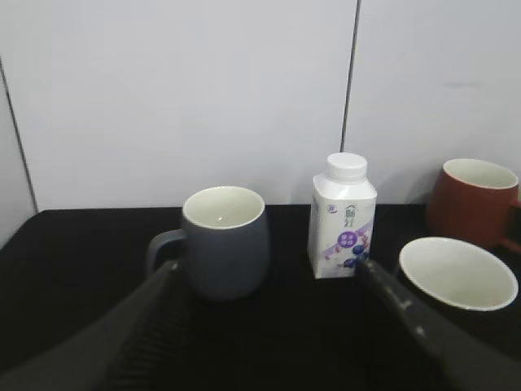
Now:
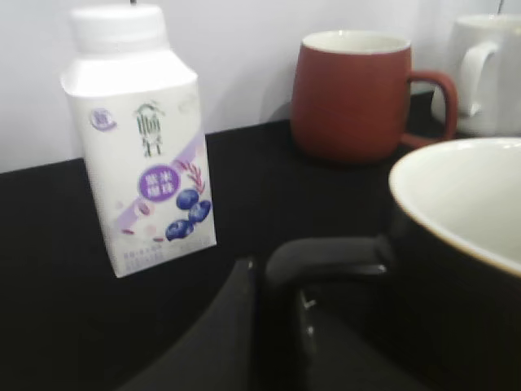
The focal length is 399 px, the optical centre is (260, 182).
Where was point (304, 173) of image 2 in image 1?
hidden
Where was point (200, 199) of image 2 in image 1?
[364, 251]
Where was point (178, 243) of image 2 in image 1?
[348, 270]
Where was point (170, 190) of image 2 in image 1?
[351, 243]
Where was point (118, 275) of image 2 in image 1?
[316, 277]
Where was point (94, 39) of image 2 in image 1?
[336, 174]
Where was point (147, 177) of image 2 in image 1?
[342, 235]
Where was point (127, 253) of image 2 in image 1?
[323, 268]
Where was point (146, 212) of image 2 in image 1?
[338, 251]
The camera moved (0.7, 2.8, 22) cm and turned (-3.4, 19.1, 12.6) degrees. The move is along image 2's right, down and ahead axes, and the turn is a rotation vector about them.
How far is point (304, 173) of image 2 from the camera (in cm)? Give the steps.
In image 1: hidden, so can't triangulate
Depth ≈ 29.1 cm
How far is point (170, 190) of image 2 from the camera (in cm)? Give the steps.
In image 1: (351, 243)
Lens distortion: small
Without the rotation = (351, 243) rotated by (3.4, -19.1, -12.6) degrees = (225, 212)
Disparity in x = 225 - 170 = 55 px
Pixels from centre = 225 - 260 = -35 px
Depth = (focal length · move right - pixels from centre · move ahead) / disparity = (399 · 0.7 - (-35) · 22) / 55 = (279.3 - (-770)) / 55 = 1049.3 / 55 = 19.1 cm
